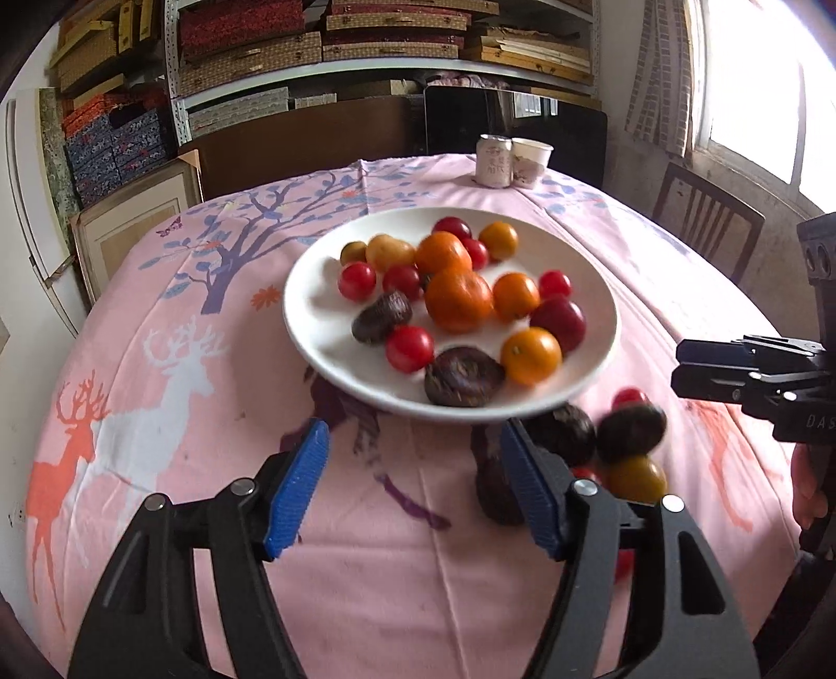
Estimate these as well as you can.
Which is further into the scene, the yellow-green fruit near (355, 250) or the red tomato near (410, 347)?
It would be the yellow-green fruit.

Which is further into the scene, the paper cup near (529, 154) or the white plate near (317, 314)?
It would be the paper cup.

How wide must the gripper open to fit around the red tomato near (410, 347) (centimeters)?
Best guess: 2.9cm.

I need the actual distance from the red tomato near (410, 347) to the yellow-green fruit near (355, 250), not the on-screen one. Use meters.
Just about 0.121m.

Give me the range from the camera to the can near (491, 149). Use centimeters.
Estimated at 45.4cm.

